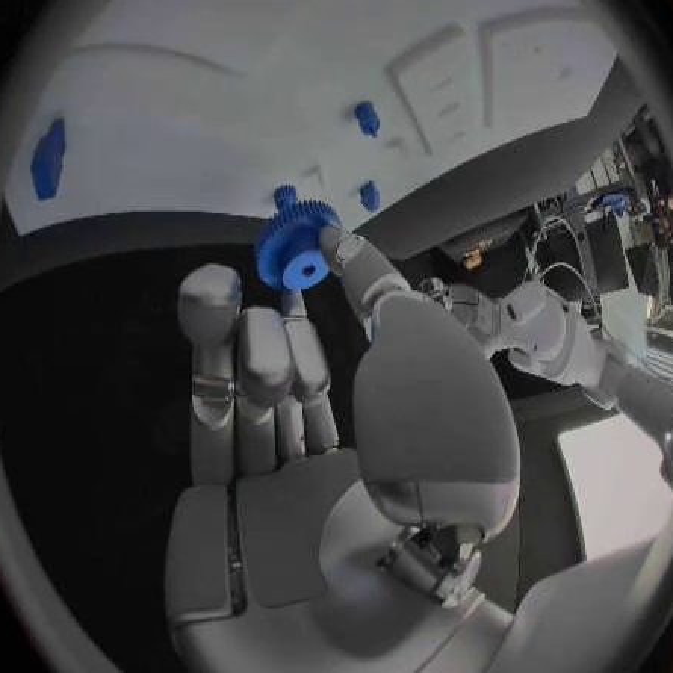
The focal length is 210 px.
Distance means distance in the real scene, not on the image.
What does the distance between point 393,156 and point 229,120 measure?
148 mm

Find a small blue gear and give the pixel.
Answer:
(297, 250)

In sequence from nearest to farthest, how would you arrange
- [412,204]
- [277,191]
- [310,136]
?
[310,136] → [277,191] → [412,204]

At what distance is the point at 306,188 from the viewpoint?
0.17 metres

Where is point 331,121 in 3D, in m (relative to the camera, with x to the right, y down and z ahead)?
(-0.003, -0.121, 0.113)

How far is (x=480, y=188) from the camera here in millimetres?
268

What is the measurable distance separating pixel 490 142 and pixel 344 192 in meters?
0.18

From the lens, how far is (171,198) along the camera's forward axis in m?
0.11

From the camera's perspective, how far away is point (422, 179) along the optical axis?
211mm

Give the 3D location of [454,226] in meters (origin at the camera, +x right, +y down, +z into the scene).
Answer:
(0.301, -0.226, 0.442)

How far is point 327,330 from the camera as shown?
34.02 inches

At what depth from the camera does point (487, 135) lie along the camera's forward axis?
0.14 meters

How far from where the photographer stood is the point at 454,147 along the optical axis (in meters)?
0.15

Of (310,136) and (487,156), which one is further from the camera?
(487,156)

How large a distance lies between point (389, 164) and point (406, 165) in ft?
0.07

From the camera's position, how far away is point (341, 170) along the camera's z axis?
16.7 cm

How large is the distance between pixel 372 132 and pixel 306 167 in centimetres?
6.5

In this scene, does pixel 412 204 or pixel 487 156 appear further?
pixel 412 204
